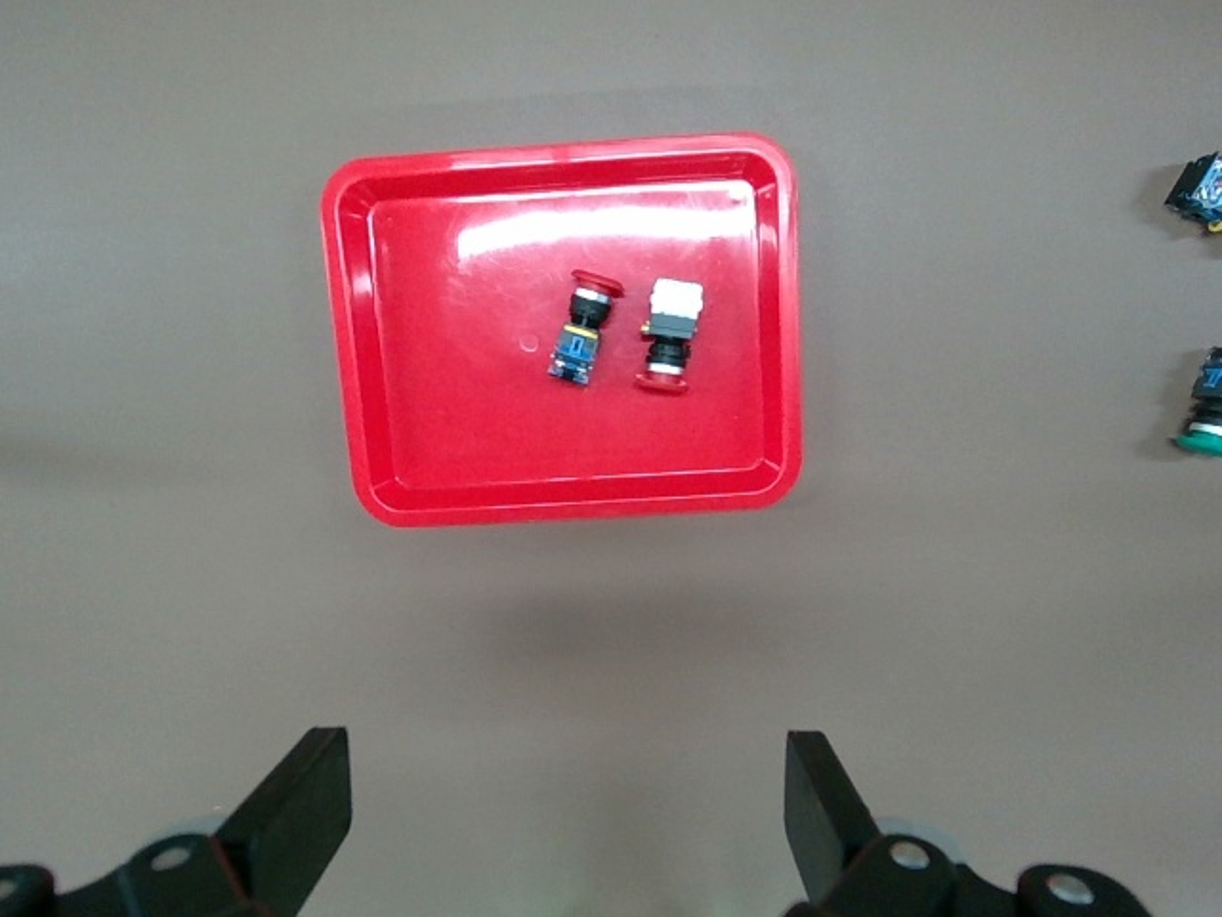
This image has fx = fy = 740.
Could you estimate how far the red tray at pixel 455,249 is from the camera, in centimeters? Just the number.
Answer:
54.3
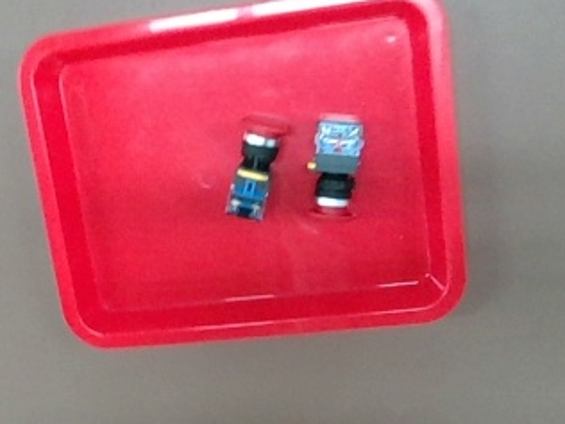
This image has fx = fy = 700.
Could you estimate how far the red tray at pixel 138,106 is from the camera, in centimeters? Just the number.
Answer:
57.0
